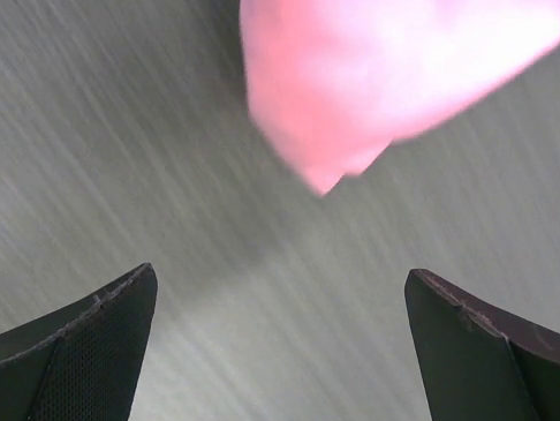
Need depth of point (206, 329) from the camera.
0.275 m.
Say the depth of point (236, 323).
0.281 m.
Point (236, 323) is how far from point (323, 406)?
0.087 m.
Point (466, 122) vs point (218, 64), which is nearer the lens?
Point (218, 64).
